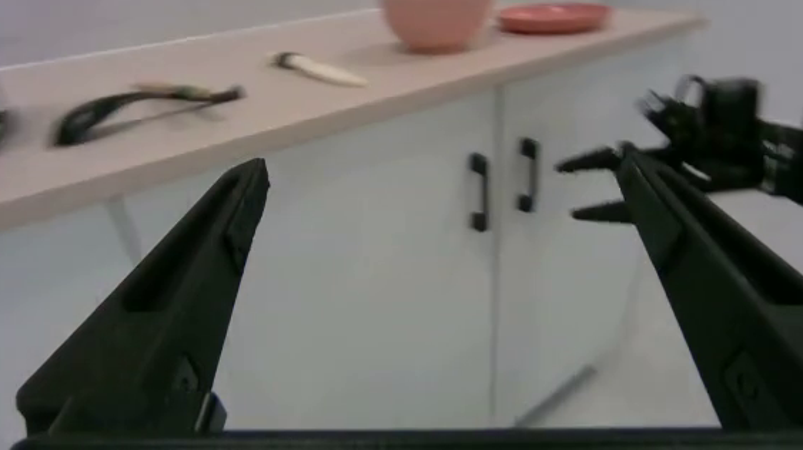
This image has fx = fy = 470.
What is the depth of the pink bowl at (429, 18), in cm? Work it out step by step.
True span ≈ 12.7 cm
Edge pixels: (386, 21), (486, 16)
Span in pixels = √((486 - 386)² + (21 - 16)²) = 100 px
Distance from the camera = focal length × true span / span in pixels = 470 × 12.7 / 100 = 59.7 cm
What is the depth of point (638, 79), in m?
0.706
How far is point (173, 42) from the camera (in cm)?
85.3
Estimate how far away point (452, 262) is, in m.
0.605
